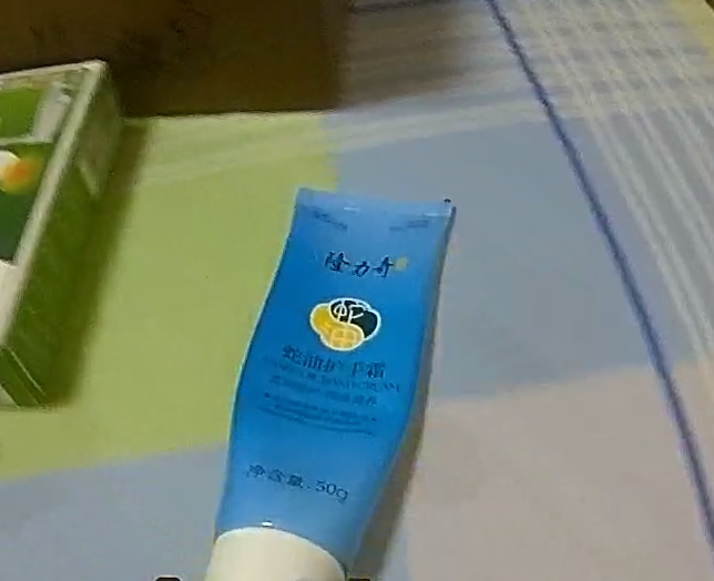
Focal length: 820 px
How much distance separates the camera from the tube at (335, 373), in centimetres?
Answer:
18.8 centimetres or so.
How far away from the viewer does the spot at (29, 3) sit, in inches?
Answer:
Its depth is about 9.4 inches.
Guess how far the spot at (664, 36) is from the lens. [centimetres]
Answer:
Looks like 29.1 centimetres.
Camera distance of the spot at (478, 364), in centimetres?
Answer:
Roughly 21.0 centimetres from the viewpoint.
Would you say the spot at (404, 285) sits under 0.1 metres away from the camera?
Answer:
No
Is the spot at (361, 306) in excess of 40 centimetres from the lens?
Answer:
No
